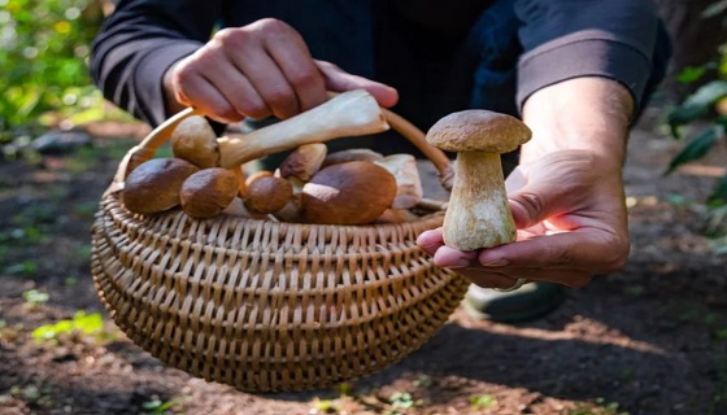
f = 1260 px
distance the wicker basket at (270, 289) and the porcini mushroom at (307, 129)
Around 15.2 cm.
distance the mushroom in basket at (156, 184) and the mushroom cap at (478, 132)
Around 28.5 cm.
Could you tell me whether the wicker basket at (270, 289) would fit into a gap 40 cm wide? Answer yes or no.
Yes.
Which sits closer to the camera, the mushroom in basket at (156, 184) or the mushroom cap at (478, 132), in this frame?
The mushroom cap.
